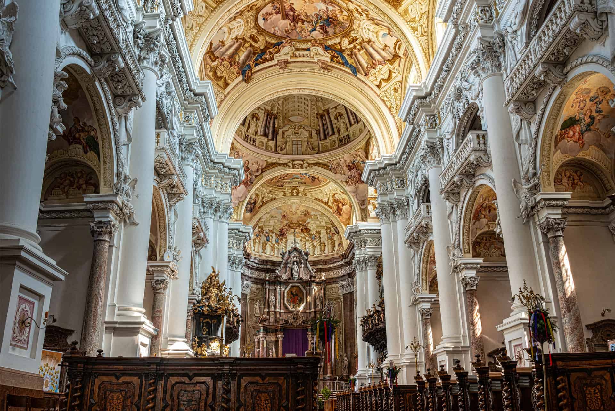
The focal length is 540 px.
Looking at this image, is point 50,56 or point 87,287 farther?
point 87,287

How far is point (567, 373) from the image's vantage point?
22.2ft

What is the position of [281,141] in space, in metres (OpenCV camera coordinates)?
(-1.57, -3.79, 32.00)

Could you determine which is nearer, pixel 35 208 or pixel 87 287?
pixel 35 208

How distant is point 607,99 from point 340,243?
87.6 ft

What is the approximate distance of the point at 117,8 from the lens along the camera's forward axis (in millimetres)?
10234

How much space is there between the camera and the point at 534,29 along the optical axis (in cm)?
1078

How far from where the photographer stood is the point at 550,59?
968 cm

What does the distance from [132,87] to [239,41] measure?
12290 mm

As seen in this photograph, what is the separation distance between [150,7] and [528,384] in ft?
36.4

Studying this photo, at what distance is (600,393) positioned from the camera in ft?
22.0

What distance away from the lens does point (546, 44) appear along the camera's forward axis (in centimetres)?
952

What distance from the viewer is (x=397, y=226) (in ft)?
73.5

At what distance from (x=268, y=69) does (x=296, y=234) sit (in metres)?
16.0

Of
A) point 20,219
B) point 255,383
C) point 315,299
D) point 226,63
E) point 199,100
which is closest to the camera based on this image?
point 20,219

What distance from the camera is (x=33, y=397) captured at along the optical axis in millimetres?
5309

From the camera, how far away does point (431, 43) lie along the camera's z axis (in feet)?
60.6

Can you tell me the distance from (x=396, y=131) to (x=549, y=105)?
13.0 metres

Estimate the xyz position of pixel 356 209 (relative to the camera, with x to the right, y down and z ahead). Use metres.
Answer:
(2.88, 0.26, 31.55)

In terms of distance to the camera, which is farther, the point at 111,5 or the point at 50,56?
the point at 111,5

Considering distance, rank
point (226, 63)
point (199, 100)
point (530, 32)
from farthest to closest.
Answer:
1. point (226, 63)
2. point (199, 100)
3. point (530, 32)

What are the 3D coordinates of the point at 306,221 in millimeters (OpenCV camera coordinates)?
(-79, 1122, 37750)

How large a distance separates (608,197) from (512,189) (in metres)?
2.18
